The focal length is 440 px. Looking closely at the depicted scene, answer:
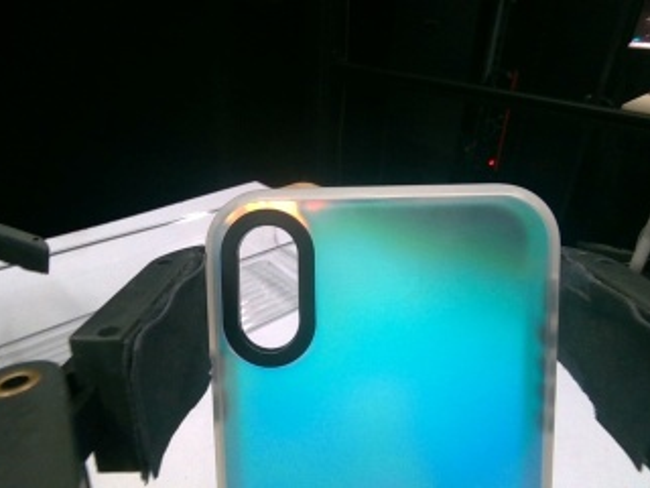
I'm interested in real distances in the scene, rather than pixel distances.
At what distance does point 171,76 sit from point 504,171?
1358 mm

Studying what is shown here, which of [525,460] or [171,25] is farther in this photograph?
[171,25]

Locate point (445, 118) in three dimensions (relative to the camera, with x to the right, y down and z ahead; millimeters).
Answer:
(407, -420, 1471)

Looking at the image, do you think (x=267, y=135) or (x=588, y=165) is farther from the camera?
(x=588, y=165)

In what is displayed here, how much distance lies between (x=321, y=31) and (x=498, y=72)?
87.2cm

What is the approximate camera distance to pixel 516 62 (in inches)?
72.59

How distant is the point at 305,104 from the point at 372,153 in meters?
0.296

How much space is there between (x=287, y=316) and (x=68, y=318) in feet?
0.605

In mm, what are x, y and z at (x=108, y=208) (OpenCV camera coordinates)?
(-549, -90, 1136)

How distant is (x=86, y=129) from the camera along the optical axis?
1046 mm

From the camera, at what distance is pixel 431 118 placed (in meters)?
1.486

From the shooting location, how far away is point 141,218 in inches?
21.70

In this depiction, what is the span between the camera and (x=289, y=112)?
1447 mm

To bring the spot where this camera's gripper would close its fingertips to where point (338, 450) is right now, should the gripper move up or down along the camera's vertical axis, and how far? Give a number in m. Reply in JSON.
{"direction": "down", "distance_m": 0.032}

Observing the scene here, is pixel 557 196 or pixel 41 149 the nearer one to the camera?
pixel 41 149

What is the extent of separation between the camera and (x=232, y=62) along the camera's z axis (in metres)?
1.256

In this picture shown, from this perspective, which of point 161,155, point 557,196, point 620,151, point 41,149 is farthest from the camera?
point 557,196

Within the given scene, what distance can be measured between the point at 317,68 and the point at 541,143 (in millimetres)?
950

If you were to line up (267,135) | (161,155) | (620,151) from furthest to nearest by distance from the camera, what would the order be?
1. (620,151)
2. (267,135)
3. (161,155)

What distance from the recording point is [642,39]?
126.2 cm

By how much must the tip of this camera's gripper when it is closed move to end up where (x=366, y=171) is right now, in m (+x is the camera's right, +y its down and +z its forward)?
(0.140, -0.268, 1.488)

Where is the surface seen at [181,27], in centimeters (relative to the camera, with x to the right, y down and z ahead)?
(-36.3, -55.0, 112.7)

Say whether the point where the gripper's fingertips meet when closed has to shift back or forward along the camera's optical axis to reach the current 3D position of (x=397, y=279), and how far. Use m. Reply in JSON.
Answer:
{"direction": "back", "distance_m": 0.032}

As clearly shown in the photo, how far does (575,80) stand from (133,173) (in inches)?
65.93

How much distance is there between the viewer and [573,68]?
67.62 inches

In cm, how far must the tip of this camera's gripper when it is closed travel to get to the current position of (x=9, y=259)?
27.7

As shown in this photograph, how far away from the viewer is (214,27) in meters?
1.186
